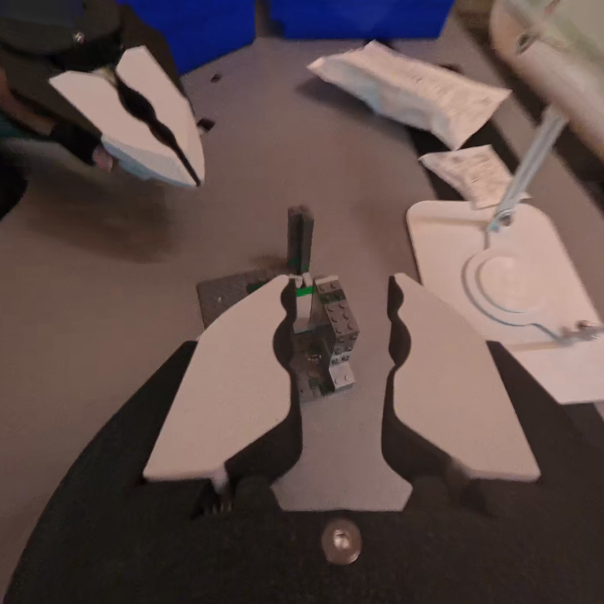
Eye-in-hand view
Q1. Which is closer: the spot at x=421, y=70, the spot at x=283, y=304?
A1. The spot at x=283, y=304

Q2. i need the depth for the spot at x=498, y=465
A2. 0.059 m

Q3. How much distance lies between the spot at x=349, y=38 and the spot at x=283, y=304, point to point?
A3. 0.606 m

